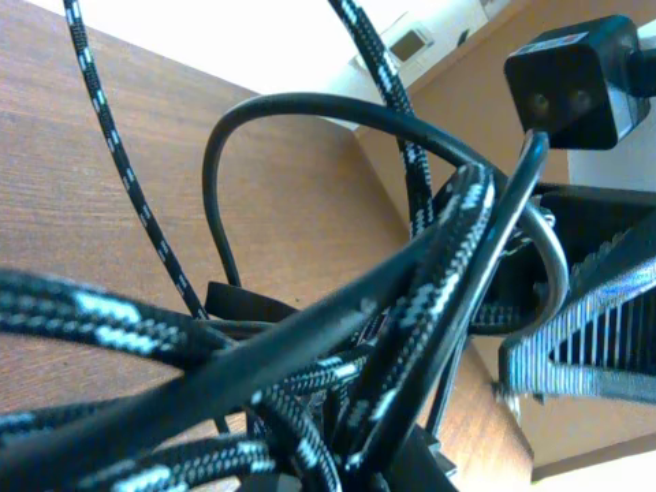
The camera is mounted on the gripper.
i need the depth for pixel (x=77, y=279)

The depth is 32.9 centimetres.

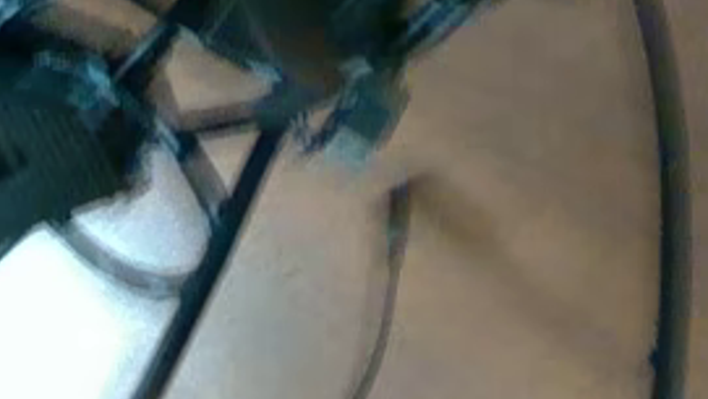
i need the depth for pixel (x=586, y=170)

The depth is 35.0 centimetres.

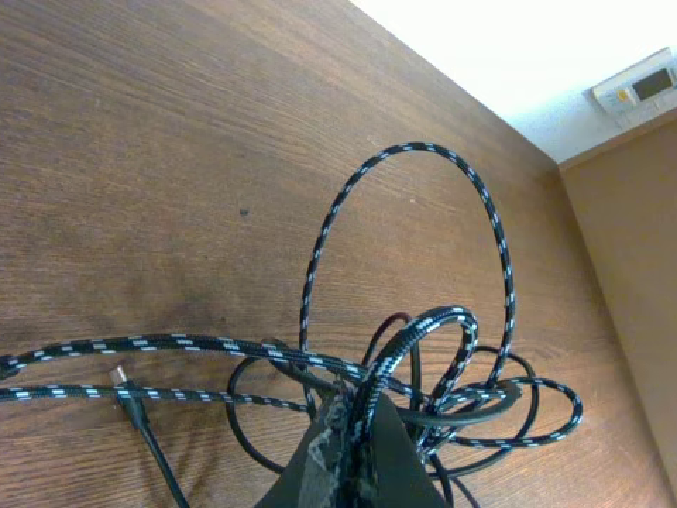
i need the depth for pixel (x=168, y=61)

The depth is 29.6 centimetres.

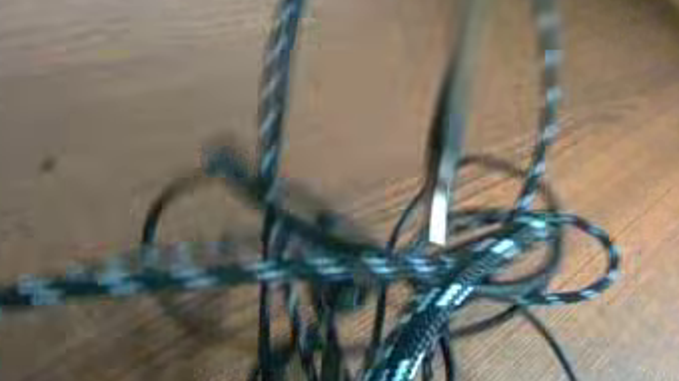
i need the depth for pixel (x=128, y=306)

The depth is 25.8 centimetres.

